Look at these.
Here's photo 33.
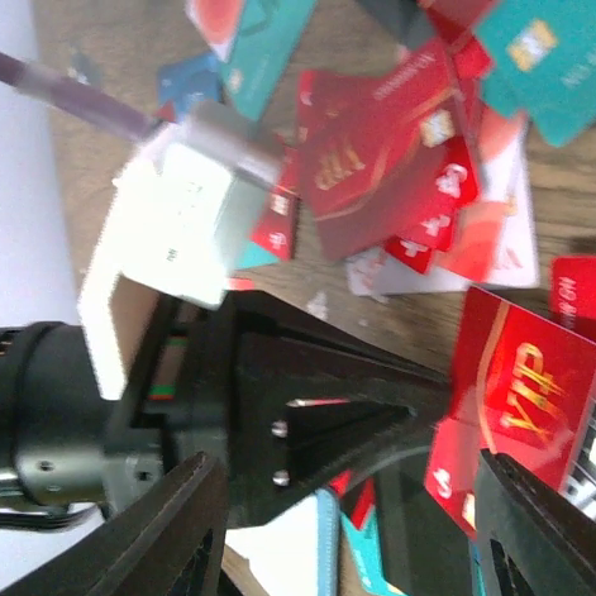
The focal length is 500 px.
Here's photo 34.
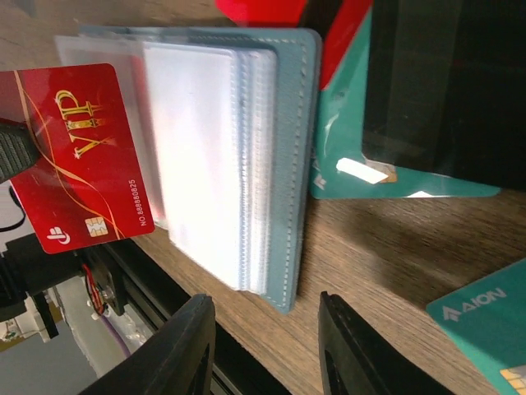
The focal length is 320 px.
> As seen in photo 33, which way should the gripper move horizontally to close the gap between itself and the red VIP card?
Right.
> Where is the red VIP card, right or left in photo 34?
Left.
